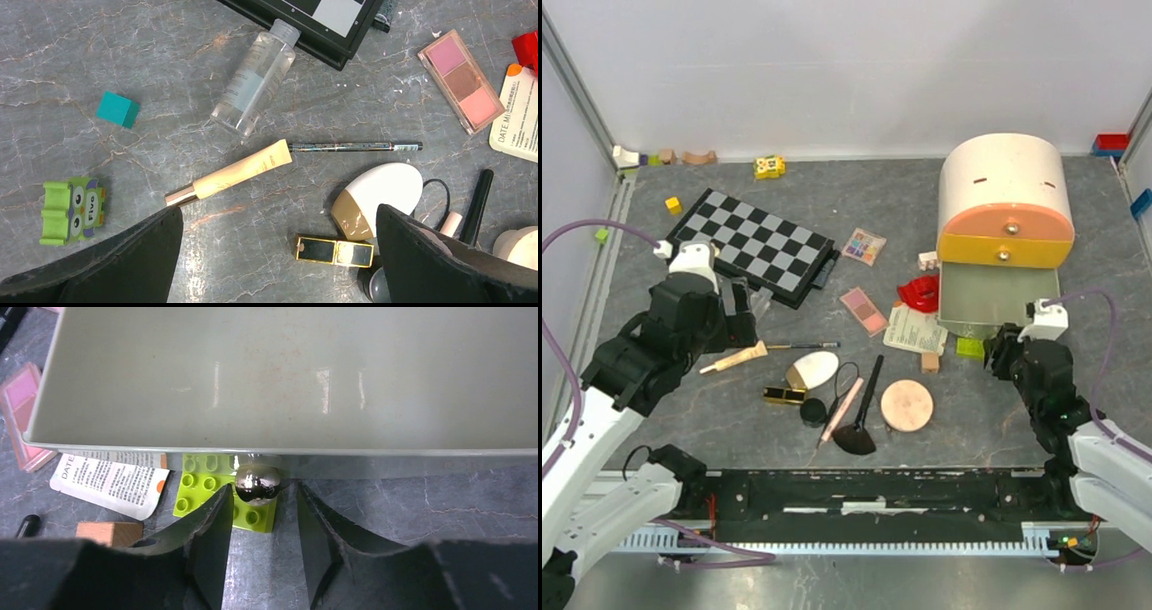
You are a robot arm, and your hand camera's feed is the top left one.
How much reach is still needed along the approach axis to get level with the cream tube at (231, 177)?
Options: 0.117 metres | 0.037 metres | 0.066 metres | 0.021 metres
0.117 metres

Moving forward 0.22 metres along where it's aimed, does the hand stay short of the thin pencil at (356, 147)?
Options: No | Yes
No

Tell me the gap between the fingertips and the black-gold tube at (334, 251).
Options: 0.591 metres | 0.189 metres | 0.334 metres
0.189 metres

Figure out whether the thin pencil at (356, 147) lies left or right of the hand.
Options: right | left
right

